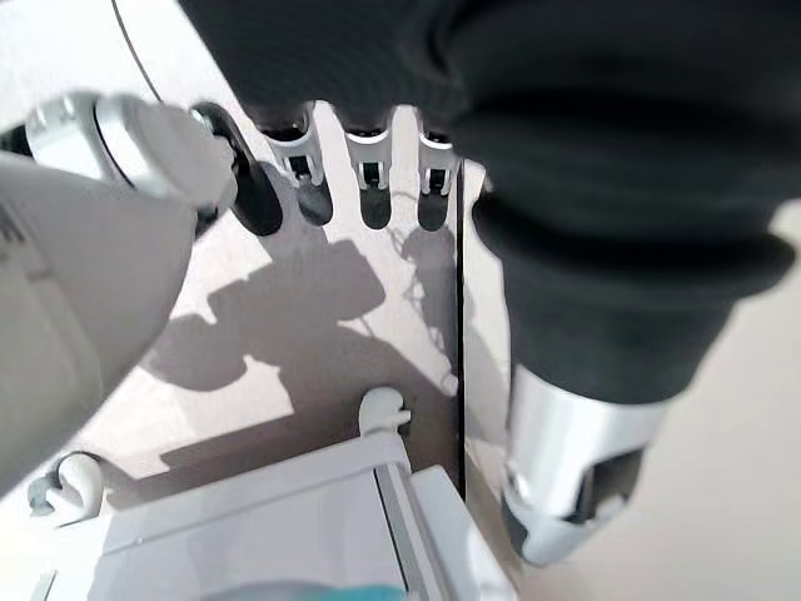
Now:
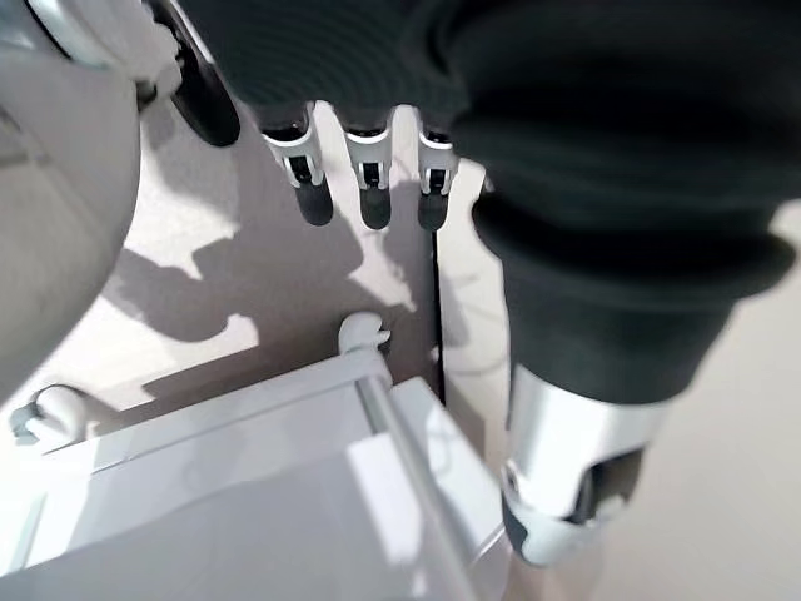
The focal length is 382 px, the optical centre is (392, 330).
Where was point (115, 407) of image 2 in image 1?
[133, 475]
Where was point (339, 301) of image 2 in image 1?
[361, 375]
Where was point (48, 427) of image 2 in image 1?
[64, 499]
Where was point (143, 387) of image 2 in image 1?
[161, 456]
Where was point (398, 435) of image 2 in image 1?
[417, 538]
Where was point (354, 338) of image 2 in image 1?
[374, 417]
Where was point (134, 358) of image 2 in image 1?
[156, 428]
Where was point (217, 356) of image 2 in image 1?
[236, 427]
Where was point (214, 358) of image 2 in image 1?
[234, 430]
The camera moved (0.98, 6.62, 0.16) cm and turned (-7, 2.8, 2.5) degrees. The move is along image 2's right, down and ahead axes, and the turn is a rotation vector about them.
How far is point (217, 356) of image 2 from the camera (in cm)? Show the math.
Match in image 1: (236, 427)
Lens distortion: small
With the camera's turn undone = (236, 427) rotated by (7, -2.8, -2.5) degrees = (221, 387)
Shift in y = 387 − 356 = 31 px
Pixels from centre = 387 − 330 = 57 px
Depth = (focal length × move down − pixels from centre × move ahead) / shift = (382 × 6.62 − 57 × 0.16) / 31 = (2528.84 − 9.12) / 31 = 2519.72 / 31 = 81.3 cm
